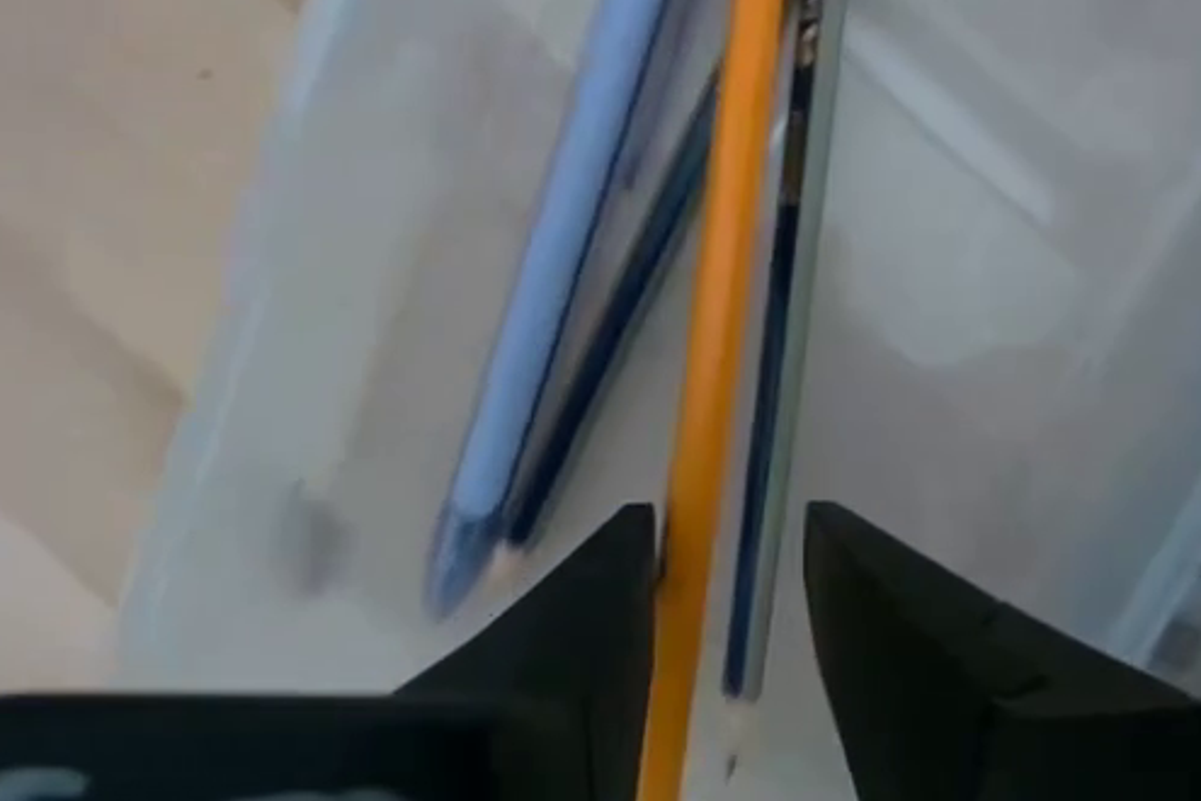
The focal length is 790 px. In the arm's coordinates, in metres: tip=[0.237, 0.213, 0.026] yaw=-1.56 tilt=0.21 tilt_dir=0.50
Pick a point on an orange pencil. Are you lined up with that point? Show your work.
Orange pencil: at (699, 462)
Spot straight below the gripper: (727, 530)
Offset right in the image: about -0.004 m
Offset up in the image: about 0.009 m
Image right, in the arm's axes = (cos(yaw), sin(yaw)) = (cos(-1.56), sin(-1.56)) = (0.011, -1.000)
Image up, in the arm's axes = (-sin(yaw), cos(yaw)) = (1.000, 0.011)
Move = offset right * image right + offset up * image up = -0.004 * (0.011, -1.000) + 0.009 * (1.000, 0.011) = (0.009, 0.004) m
New position = tip + move = (0.237, 0.213) + (0.009, 0.004) = (0.246, 0.217) m
Distance to move = sqrt(0.009^2 + 0.004^2) = 0.010 m
Lined up (within 0.02 m)? 0.010 < 0.02, so yes
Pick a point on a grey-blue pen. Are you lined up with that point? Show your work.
Grey-blue pen: at (629, 6)
Spot straight below the gripper: (727, 530)
Offset right in the image: about -0.017 m
Offset up in the image: about 0.076 m
Image right, in the arm's axes = (cos(yaw), sin(yaw)) = (cos(-1.56), sin(-1.56)) = (0.011, -1.000)
Image up, in the arm's axes = (-sin(yaw), cos(yaw)) = (1.000, 0.011)
Move = offset right * image right + offset up * image up = -0.017 * (0.011, -1.000) + 0.076 * (1.000, 0.011) = (0.076, 0.018) m
New position = tip + move = (0.237, 0.213) + (0.076, 0.018) = (0.313, 0.231) m
Distance to move = sqrt(0.076^2 + 0.018^2) = 0.078 m
Lined up (within 0.02 m)? 0.078 >= 0.02, so no
